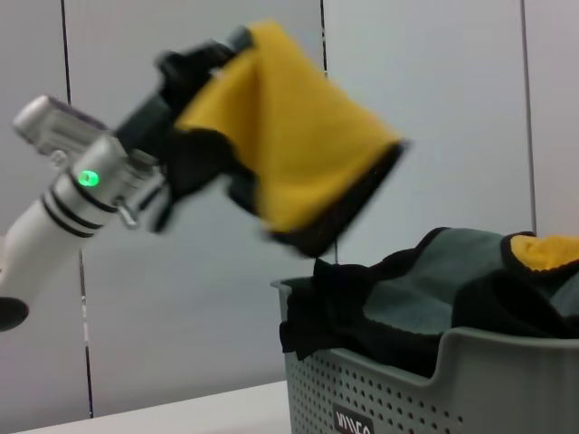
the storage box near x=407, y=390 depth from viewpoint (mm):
342
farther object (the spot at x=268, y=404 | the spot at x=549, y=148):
spot at x=268, y=404
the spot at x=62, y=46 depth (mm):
745
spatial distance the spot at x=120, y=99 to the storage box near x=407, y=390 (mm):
604
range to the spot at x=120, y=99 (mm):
778
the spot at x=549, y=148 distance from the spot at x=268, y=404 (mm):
516
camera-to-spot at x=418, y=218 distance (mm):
754
